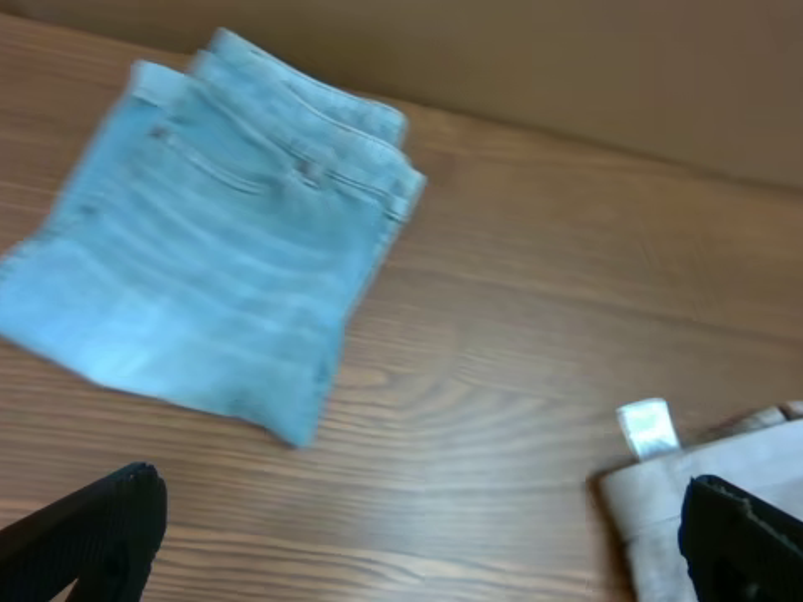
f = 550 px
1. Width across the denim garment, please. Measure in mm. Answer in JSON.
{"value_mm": 236}
